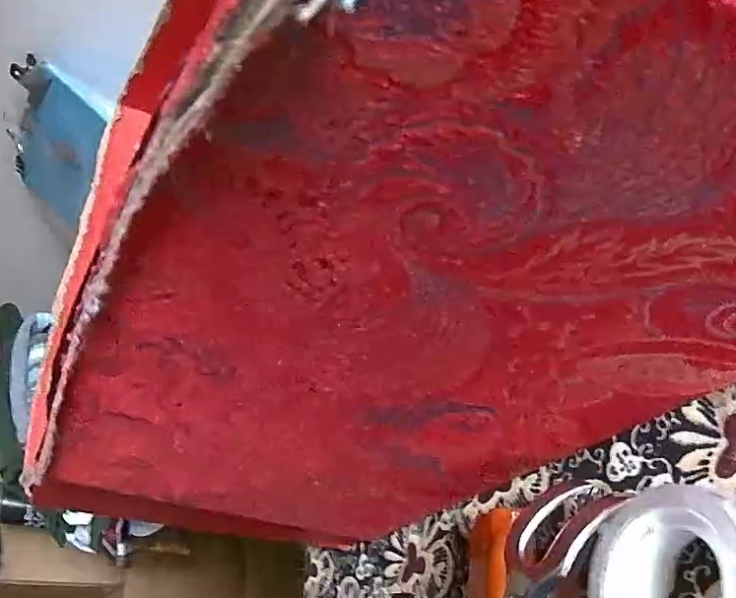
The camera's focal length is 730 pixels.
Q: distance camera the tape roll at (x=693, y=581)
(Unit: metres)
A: 0.141 m.
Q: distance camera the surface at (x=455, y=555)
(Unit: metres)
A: 0.221 m.
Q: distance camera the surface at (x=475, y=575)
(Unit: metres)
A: 0.192 m.
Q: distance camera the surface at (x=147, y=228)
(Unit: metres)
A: 0.101 m.
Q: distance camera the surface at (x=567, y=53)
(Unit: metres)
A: 0.076 m.
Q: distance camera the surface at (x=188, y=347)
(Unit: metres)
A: 0.133 m.
